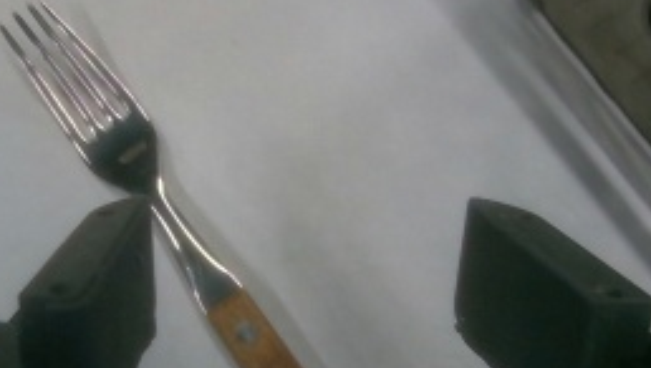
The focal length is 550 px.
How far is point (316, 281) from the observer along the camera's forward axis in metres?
0.165

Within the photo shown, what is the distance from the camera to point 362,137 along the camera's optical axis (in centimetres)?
17.5

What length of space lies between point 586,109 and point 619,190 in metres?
0.027

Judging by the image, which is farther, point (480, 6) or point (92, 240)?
point (480, 6)

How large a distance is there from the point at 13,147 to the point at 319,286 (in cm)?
10.6

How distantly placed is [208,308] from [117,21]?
3.91 inches

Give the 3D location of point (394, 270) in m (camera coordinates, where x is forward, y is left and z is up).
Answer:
(0.168, -0.020, -0.026)

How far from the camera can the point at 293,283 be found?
0.164 metres

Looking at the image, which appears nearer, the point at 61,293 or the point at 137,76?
the point at 61,293

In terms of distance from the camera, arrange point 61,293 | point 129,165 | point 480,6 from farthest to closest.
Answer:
point 480,6 > point 129,165 > point 61,293

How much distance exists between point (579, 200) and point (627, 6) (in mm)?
56

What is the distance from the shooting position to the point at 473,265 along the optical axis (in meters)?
0.100

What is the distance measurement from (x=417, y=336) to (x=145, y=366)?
0.266ft

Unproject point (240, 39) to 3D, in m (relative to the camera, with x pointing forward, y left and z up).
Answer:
(0.178, 0.028, 0.047)

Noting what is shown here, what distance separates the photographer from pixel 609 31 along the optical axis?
164 mm

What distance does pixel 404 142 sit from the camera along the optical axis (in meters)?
0.176

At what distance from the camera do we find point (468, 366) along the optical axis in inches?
6.46

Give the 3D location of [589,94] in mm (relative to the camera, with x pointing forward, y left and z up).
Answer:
(183, -81, 28)

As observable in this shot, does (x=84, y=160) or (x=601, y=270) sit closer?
(x=601, y=270)

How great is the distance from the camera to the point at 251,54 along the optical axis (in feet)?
0.582

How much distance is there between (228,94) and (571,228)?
4.44 inches

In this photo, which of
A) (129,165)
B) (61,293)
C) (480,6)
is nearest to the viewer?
(61,293)

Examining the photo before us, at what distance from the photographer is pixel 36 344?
6.3 cm
